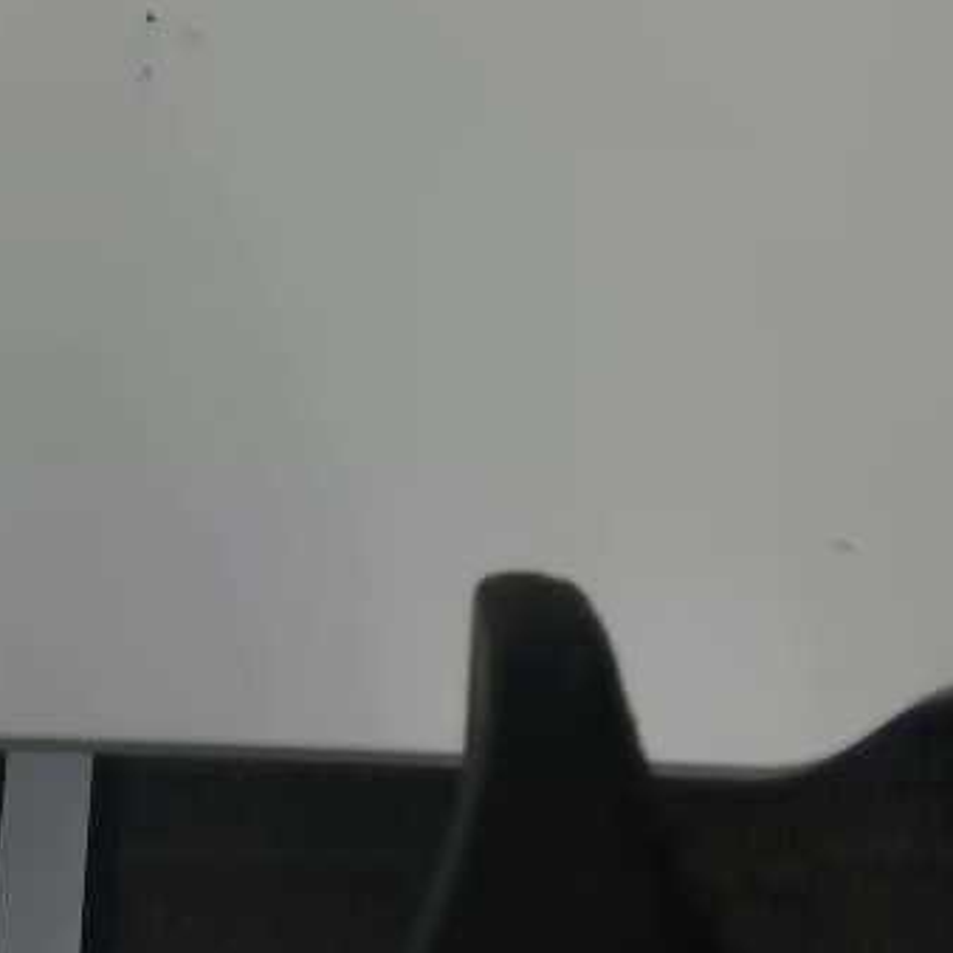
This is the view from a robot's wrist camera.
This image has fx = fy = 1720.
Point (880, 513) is 0.0 centimeters above the table.
